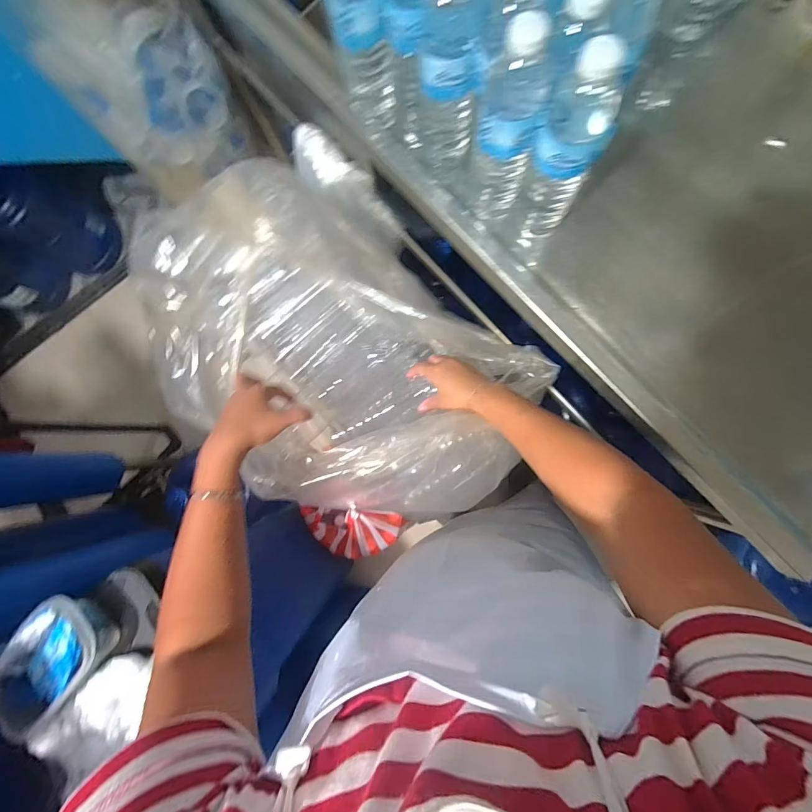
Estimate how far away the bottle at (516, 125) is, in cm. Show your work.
Opposite edges: (541, 3), (479, 218)
Actual size ≈ 24.1 cm
Size in the image = √((541 - 479)² + (218 - 3)²) = 224 px
Focal length ≈ 390 px
Distance = focal length × actual size / size in the image = 390 × 24.1 / 224 = 42.0 cm
